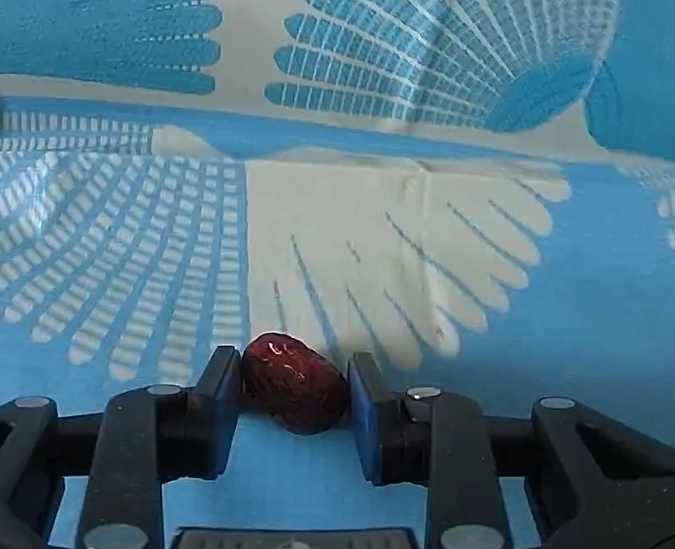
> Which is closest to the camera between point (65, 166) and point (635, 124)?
point (65, 166)
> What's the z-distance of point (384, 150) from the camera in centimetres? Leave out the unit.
25.2
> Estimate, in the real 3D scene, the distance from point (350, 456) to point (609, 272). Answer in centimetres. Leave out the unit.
12.8
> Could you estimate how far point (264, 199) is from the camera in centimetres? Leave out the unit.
22.3
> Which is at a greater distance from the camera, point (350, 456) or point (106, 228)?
point (106, 228)
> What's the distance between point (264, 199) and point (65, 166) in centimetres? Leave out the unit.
8.1
